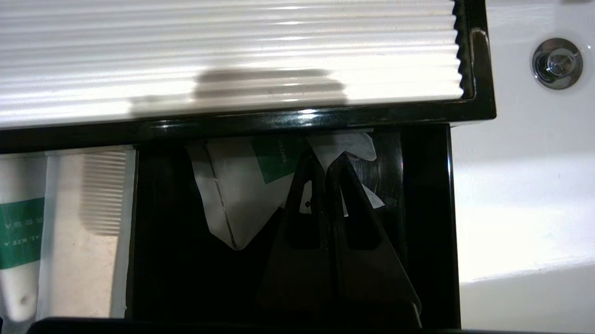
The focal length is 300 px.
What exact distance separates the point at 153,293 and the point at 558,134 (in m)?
0.401

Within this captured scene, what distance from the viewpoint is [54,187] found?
13.4 cm

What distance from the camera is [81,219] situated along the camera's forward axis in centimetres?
13.5

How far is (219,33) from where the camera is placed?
0.095m

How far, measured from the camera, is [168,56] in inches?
3.69

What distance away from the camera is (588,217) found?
12.22 inches

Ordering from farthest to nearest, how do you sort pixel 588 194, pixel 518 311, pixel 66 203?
pixel 588 194, pixel 518 311, pixel 66 203

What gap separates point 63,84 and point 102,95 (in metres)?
0.012

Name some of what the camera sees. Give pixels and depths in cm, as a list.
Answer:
- green label (23, 232): 13.0 cm

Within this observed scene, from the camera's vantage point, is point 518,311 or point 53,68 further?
point 518,311

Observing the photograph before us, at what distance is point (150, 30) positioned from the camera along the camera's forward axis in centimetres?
9.4

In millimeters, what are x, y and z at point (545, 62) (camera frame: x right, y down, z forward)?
(267, -114, 319)

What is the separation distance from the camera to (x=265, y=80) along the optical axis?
9.5 centimetres

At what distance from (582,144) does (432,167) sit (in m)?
0.314

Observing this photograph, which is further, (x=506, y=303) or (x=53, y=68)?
(x=506, y=303)

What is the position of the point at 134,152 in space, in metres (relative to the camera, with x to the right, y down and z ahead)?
(-0.076, -0.008, 0.139)

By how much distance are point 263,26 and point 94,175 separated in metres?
0.103

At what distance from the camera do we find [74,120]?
0.298 ft
